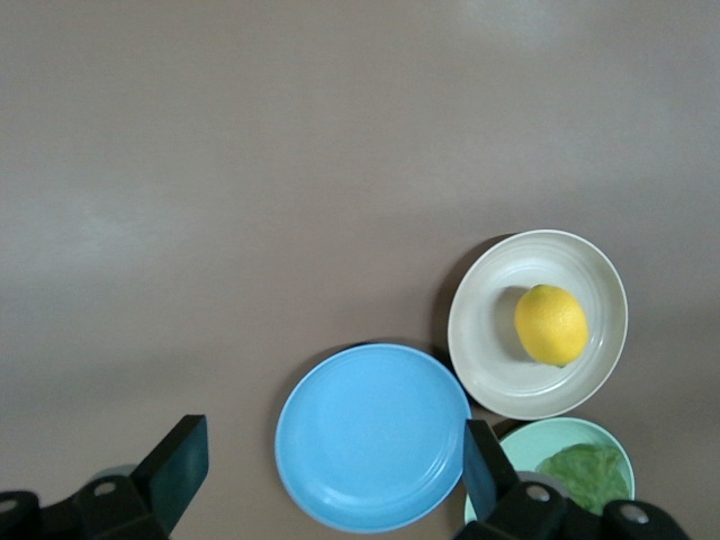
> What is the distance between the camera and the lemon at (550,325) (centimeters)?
Roughly 40.0 cm.
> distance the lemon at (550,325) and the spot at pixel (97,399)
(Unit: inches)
Estimated: 16.9 in.
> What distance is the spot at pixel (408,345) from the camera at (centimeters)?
That's 44.6 cm.
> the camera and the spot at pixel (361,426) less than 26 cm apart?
No
